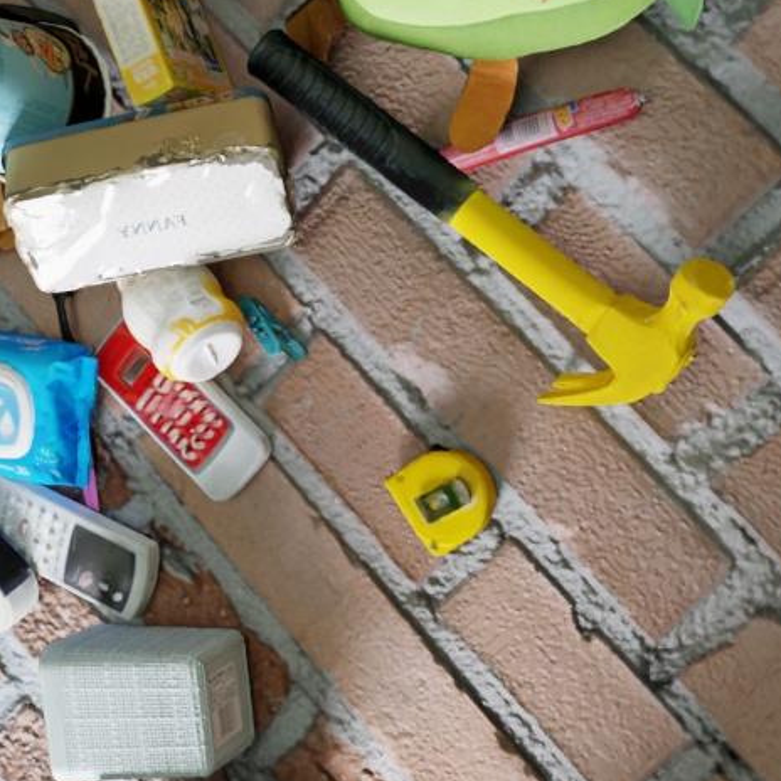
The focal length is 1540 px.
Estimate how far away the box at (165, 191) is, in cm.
92.9
